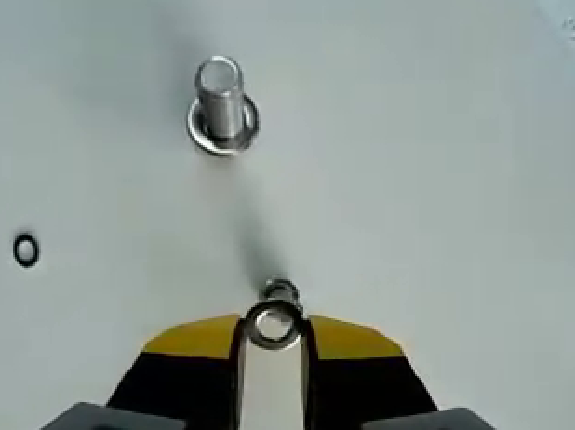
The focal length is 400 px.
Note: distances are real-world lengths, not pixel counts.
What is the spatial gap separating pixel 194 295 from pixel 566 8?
14.82 inches

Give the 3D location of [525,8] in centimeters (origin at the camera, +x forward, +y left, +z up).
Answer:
(24.6, -19.9, 15.6)

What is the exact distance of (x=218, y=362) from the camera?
8.8 centimetres

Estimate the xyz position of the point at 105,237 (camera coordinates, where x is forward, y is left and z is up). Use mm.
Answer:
(196, 96, -14)

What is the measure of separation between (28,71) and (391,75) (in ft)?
0.756

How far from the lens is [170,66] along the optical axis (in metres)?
0.210

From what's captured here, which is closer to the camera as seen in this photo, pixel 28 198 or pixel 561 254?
pixel 28 198

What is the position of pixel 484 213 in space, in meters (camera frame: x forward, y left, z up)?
(0.219, -0.119, -0.003)

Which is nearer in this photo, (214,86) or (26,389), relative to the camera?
(214,86)

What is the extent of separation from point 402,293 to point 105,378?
0.167m

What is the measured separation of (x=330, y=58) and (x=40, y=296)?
21.9 cm

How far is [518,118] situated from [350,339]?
215mm

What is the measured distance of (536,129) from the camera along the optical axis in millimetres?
232

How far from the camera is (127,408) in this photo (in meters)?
0.067

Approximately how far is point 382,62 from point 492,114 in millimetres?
82

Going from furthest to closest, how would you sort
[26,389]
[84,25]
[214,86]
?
[84,25] → [26,389] → [214,86]

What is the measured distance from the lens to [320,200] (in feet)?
0.688

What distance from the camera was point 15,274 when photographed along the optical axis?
18.7cm

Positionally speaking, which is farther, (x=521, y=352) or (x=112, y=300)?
(x=521, y=352)

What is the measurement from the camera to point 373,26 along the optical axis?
226 mm

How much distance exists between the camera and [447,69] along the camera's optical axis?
0.750ft

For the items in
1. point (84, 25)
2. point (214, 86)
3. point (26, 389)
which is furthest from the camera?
point (84, 25)

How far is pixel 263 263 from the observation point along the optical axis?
0.203 metres
